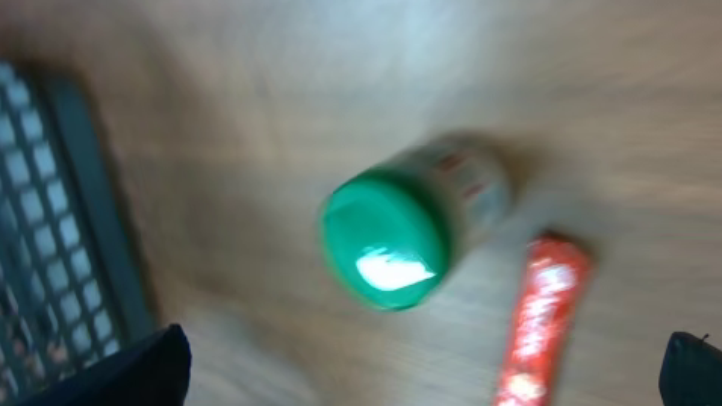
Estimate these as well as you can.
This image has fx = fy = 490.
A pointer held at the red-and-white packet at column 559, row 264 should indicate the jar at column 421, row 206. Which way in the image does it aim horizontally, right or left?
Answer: Left
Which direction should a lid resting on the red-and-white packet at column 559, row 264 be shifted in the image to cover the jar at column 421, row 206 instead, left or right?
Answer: Left
